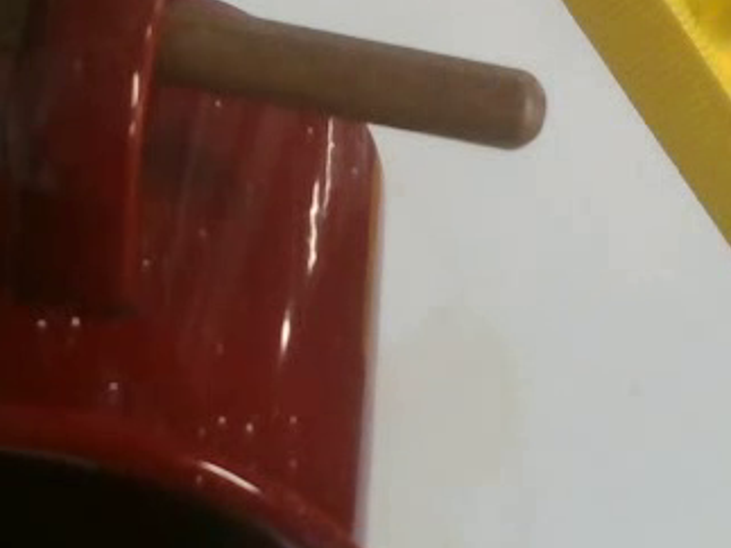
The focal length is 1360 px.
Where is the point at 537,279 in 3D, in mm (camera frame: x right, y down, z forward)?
(54, 2, 432)

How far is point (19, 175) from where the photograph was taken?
150mm

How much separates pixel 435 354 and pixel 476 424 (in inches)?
0.89

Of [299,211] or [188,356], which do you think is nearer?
[188,356]

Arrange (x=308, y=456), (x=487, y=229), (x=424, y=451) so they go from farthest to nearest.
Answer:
(x=487, y=229) → (x=424, y=451) → (x=308, y=456)

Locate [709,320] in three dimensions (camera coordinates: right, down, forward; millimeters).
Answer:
(119, 16, 486)

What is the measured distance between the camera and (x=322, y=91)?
0.154 meters

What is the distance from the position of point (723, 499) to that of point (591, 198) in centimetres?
10.7

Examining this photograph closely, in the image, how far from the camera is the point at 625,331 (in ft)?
1.481

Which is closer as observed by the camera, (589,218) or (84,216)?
(84,216)

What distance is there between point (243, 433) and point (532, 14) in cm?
36.0

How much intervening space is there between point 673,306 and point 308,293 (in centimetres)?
31.9

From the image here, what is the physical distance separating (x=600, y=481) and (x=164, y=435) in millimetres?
280

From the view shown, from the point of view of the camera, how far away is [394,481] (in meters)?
0.356

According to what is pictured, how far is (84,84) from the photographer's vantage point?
143 millimetres

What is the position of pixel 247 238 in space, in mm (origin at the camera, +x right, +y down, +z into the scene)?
(-15, -4, 172)

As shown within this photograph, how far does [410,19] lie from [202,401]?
0.306 meters

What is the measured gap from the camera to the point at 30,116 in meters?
0.145

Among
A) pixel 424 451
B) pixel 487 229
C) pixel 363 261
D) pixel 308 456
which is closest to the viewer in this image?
pixel 308 456

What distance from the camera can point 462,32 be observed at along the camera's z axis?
0.460 meters

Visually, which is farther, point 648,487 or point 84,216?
point 648,487

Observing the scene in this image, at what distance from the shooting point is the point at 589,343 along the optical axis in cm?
43.6

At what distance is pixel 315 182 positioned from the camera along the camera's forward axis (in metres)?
0.186
